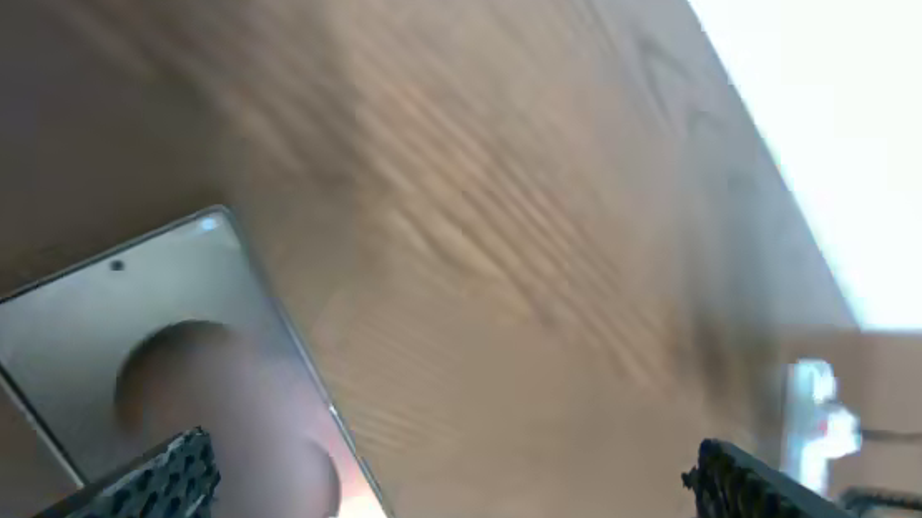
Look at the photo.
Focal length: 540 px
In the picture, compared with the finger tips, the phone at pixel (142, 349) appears higher.
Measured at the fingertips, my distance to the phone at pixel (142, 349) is 0.12 meters.
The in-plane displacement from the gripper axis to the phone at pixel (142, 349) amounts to 0.10 meters left and 0.02 meters down.
